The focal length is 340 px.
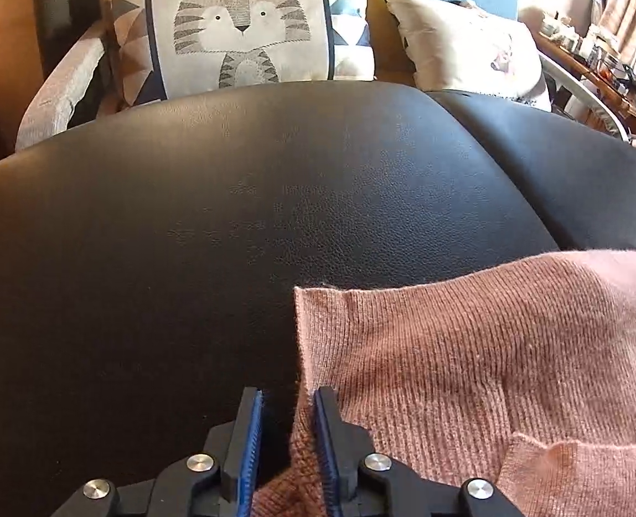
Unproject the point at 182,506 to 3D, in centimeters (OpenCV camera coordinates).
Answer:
(-2.7, 5.1, 5.2)

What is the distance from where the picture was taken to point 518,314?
13.5 centimetres

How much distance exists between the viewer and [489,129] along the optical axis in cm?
28.1

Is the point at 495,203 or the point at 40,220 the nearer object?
the point at 40,220

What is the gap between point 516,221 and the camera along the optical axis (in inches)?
8.15

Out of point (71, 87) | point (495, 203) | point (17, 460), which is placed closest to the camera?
point (17, 460)

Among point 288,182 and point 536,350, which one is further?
point 288,182

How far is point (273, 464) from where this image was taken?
0.357ft

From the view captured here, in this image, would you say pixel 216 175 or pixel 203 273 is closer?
pixel 203 273

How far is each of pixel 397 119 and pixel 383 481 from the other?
0.261m

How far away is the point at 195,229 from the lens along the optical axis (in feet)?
0.559

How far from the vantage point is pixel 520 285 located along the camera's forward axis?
0.145 m

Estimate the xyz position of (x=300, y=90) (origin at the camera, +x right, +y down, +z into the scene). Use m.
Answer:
(-0.012, -0.148, 0.272)

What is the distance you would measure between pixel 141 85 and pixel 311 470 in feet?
2.189

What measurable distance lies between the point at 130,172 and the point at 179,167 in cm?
3.4

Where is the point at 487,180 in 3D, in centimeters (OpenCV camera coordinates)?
(12.7, -6.1, 22.8)

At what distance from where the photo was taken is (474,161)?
0.241m

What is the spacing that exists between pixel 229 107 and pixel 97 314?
18.9 cm

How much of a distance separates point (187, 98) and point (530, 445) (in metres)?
0.331

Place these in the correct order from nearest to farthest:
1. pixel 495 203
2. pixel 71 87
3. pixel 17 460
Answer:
1. pixel 17 460
2. pixel 495 203
3. pixel 71 87

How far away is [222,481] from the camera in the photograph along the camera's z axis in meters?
0.064

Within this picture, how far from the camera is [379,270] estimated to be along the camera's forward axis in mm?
167

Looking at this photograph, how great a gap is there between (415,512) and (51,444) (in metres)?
0.147
